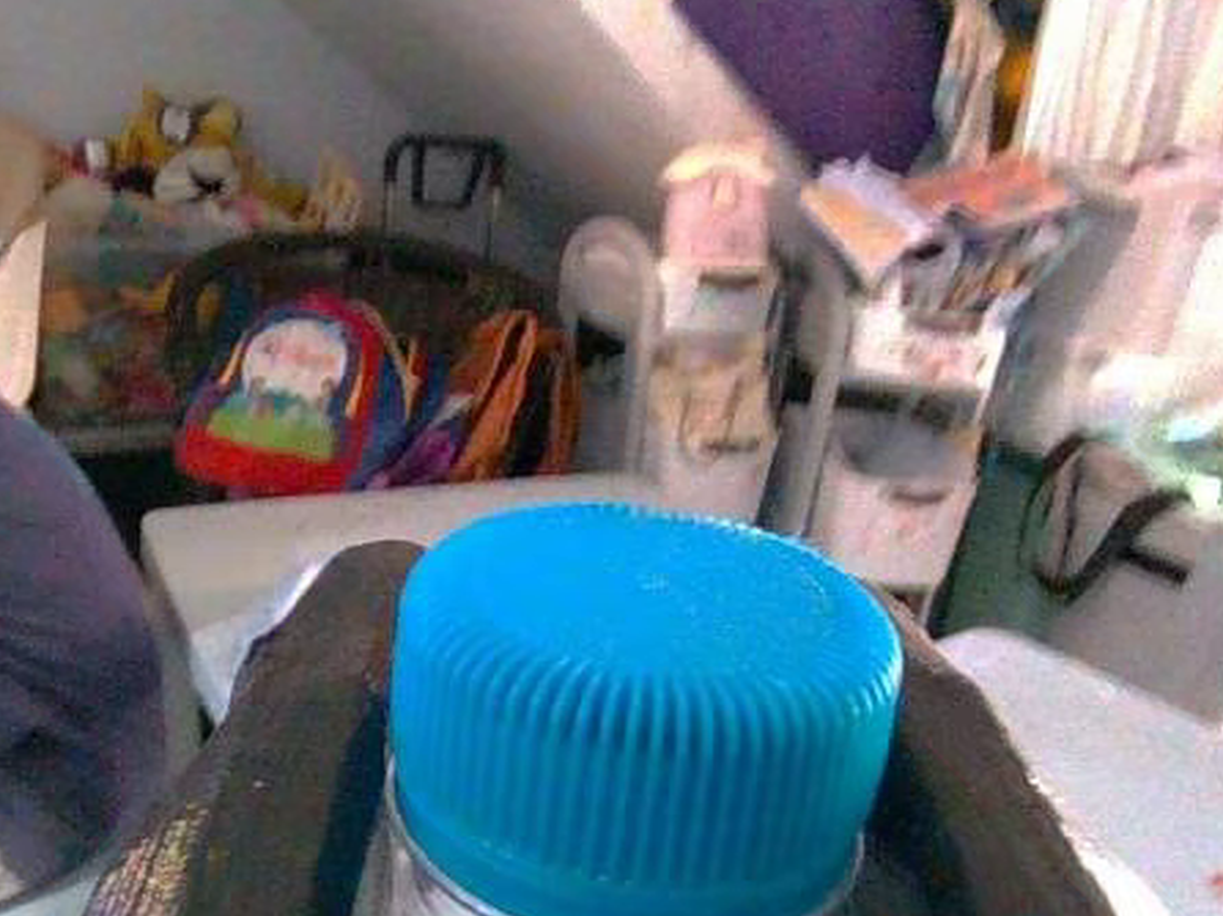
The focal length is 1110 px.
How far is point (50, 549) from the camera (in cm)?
91.4
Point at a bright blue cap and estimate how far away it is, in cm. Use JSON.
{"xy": [643, 703], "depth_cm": 5.8}
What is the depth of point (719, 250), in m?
1.46
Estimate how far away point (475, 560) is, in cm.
6.8
